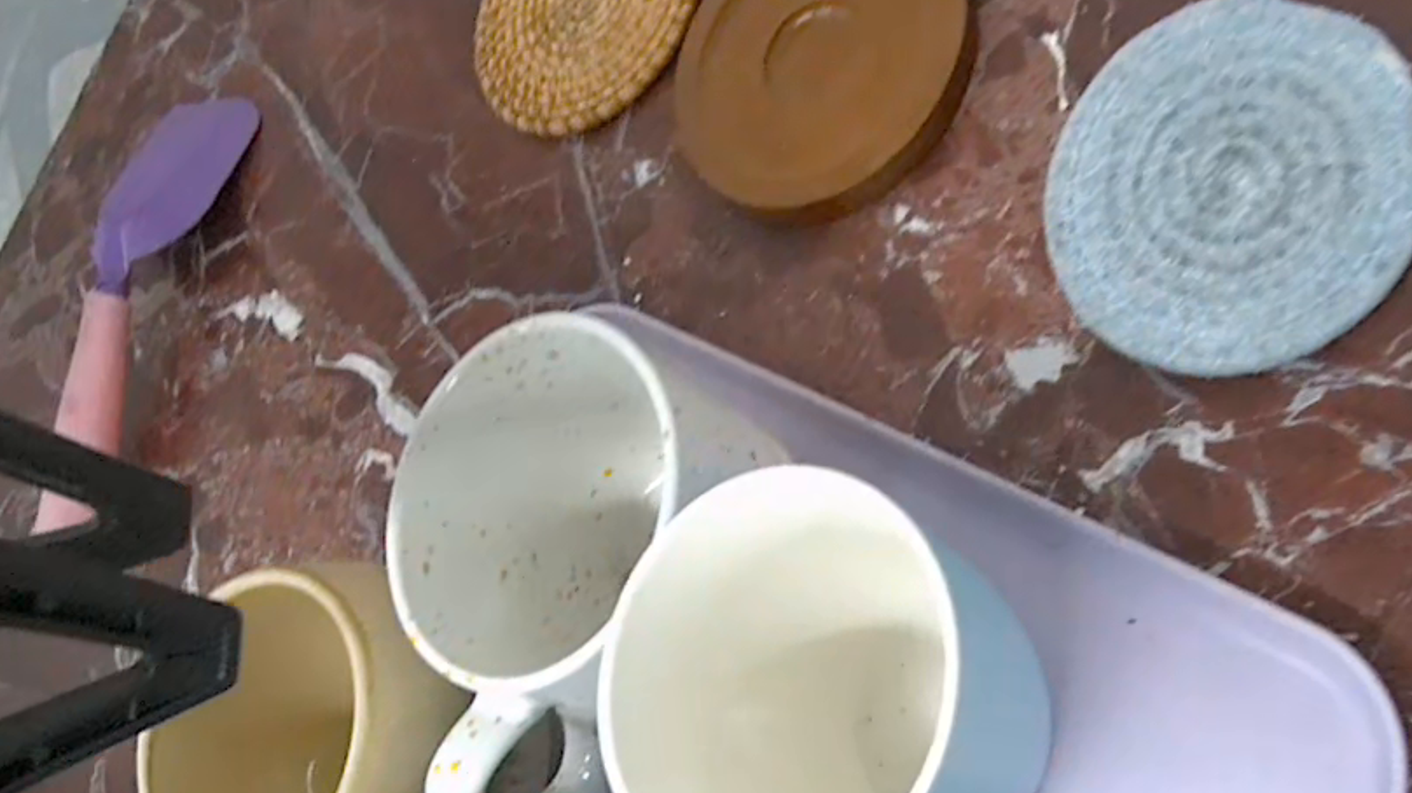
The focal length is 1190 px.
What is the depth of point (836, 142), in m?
0.388
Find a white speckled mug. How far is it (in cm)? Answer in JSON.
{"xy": [563, 444], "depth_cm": 34.1}
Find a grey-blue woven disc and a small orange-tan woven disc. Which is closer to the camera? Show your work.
Grey-blue woven disc: pixel (1239, 175), depth ≈ 33.0 cm
Small orange-tan woven disc: pixel (588, 7), depth ≈ 45.7 cm
Comparison: 33.0 < 45.7
Closer to the camera: grey-blue woven disc
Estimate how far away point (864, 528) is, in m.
0.261
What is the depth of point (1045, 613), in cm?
32.8
